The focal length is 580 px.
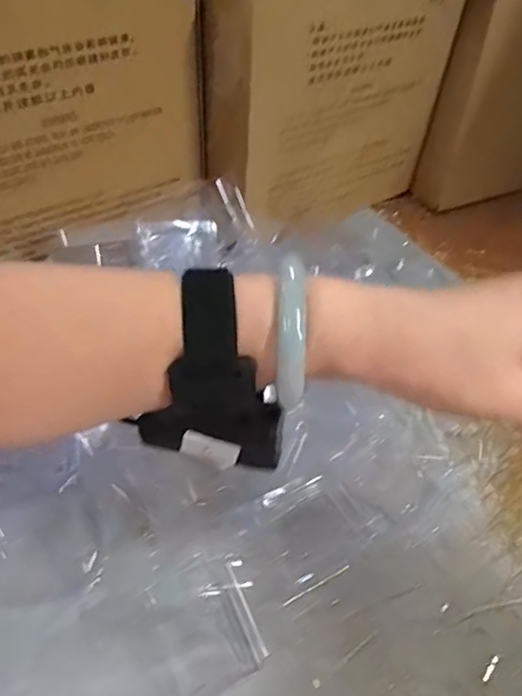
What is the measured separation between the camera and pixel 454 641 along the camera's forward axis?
0.39 meters

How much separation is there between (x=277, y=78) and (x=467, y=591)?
1.488 ft

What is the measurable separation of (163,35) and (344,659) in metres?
0.51

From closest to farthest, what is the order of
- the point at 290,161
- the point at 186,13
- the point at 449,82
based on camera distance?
the point at 186,13, the point at 290,161, the point at 449,82

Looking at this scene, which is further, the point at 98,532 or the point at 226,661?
the point at 98,532

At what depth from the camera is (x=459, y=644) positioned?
0.39 meters

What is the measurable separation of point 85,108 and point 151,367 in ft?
1.20

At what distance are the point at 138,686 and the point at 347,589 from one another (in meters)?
0.15

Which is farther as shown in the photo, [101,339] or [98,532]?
[98,532]

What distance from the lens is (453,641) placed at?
38.7 cm

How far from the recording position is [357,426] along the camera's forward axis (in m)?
0.48

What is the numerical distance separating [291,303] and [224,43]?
389 mm

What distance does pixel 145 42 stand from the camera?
49.8 cm

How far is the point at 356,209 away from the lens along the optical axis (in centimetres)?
72.0

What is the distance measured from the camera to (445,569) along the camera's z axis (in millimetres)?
417

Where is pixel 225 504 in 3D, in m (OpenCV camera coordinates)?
(-0.026, 0.118, 0.437)

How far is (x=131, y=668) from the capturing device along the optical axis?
369 mm

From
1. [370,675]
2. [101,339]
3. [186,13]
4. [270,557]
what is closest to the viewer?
[101,339]

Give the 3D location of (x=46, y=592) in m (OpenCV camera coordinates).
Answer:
(-0.144, 0.165, 0.396)

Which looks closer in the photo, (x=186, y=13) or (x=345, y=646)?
(x=345, y=646)

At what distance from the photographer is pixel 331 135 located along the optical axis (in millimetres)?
613

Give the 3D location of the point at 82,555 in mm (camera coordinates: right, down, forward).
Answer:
(-126, 146, 412)

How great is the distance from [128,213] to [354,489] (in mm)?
355
